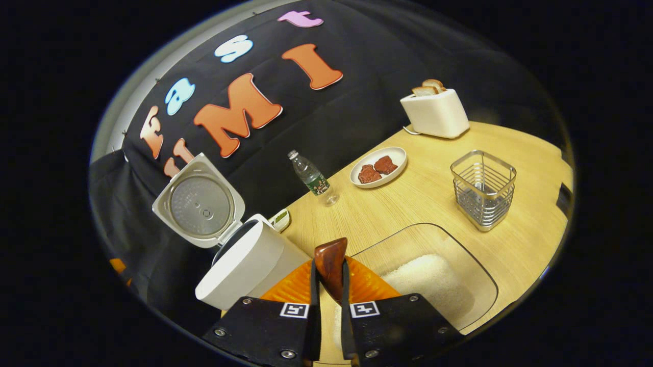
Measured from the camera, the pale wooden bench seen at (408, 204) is 32.9 centimetres away.
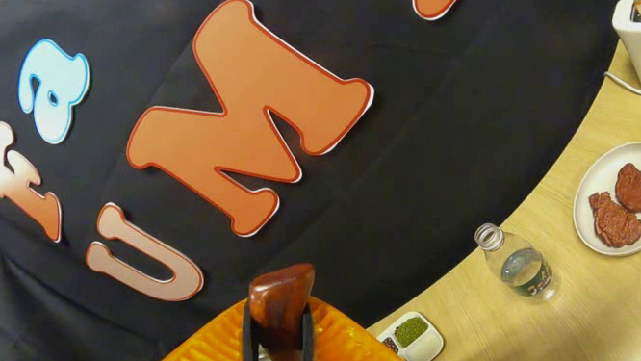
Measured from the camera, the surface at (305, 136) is 48.4 centimetres away.
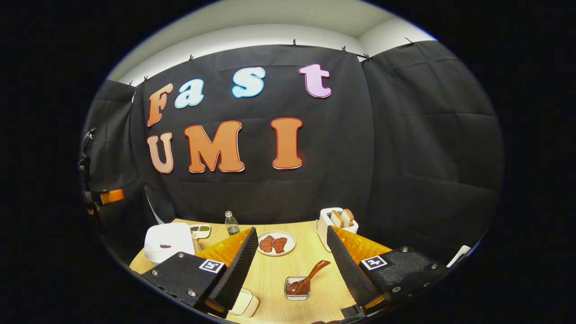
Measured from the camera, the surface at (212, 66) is 60.2 centimetres away.
